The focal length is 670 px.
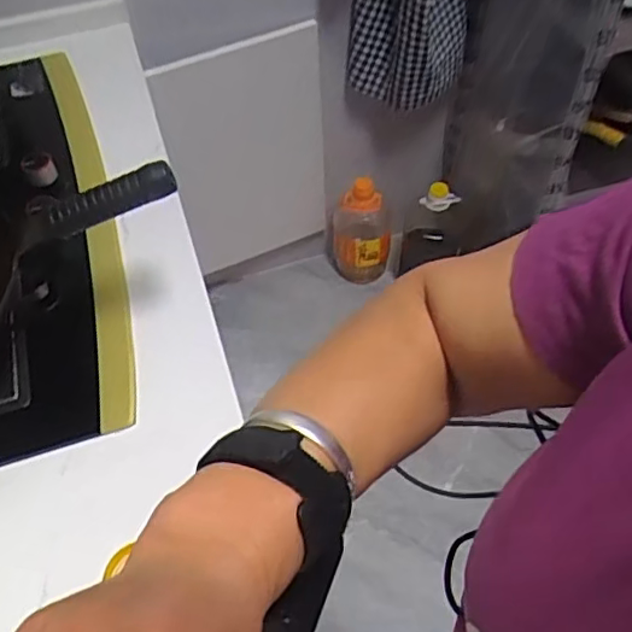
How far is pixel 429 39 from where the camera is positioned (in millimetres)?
1266

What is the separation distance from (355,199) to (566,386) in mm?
1382

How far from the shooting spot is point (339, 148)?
151.8 centimetres

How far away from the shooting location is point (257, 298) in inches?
70.99

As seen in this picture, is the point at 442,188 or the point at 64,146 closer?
the point at 64,146

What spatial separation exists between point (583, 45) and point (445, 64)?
1.188ft

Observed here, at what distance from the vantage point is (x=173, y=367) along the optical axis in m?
0.778

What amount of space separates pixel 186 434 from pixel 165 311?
0.147 metres

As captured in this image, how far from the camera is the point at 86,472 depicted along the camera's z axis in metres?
0.713

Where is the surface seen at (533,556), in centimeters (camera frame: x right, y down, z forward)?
(9.2, 10.2, 28.4)

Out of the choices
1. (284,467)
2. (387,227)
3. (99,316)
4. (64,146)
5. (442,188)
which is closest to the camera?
(284,467)

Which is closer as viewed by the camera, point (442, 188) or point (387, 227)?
point (442, 188)

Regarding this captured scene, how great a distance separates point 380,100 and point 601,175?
1.540 ft

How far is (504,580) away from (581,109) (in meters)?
1.030

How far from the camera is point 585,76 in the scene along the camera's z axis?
3.505 ft

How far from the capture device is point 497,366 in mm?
336

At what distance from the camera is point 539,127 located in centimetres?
122.3

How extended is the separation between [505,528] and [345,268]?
57.86 inches

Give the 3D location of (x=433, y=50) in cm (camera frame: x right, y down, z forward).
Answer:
(22.7, -51.3, 129.6)

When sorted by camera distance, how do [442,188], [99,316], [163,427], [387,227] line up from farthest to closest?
[387,227]
[442,188]
[99,316]
[163,427]

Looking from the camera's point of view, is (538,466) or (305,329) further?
(305,329)

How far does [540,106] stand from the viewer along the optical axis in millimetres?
1185

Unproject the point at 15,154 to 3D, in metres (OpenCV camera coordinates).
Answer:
(-0.472, -0.252, 1.054)
